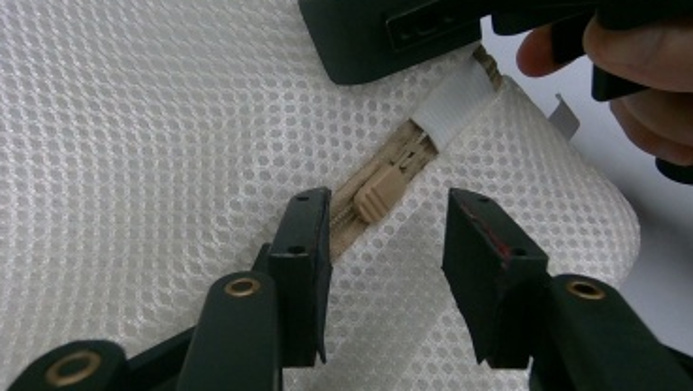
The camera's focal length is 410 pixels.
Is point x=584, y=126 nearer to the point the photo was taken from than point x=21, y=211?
No.
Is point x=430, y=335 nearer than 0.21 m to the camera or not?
Yes.
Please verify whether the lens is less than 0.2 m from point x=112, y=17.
Yes.
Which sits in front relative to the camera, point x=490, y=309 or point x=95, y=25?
Point x=490, y=309.
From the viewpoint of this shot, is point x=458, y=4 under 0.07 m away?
No.
